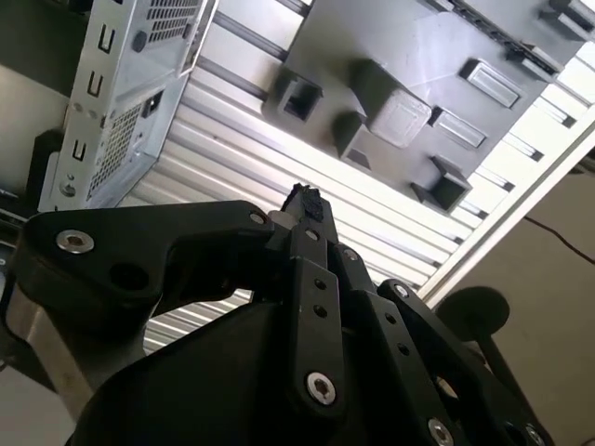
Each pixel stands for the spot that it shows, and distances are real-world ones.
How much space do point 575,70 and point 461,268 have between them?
232 mm

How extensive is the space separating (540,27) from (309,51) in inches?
7.57

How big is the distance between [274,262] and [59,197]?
0.164 m

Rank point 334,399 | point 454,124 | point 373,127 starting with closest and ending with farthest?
point 334,399, point 373,127, point 454,124

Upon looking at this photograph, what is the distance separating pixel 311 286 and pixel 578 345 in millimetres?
2187

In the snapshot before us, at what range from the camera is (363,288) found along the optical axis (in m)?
0.107

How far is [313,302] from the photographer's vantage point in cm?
8.3

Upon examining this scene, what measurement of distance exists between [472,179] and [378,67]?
17.3 cm

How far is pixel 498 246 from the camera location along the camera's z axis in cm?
141.9

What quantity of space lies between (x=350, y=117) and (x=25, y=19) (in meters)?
0.253

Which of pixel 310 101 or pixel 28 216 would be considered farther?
pixel 310 101

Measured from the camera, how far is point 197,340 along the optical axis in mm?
68

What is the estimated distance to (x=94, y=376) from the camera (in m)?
0.061

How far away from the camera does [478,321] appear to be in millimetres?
1598

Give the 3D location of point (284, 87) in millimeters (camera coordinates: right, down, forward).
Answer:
(-11, -116, 316)

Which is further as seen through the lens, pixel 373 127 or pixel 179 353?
pixel 373 127

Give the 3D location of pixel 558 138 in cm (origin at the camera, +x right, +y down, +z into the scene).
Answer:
(25.9, -8.3, 36.0)

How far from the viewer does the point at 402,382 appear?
7.1 cm

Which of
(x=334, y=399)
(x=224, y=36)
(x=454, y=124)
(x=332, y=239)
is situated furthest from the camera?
(x=454, y=124)

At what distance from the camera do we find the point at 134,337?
7.0 cm

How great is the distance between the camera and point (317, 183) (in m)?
0.388

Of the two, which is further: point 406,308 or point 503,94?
point 503,94

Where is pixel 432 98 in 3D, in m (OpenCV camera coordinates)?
(0.124, -0.112, 0.333)
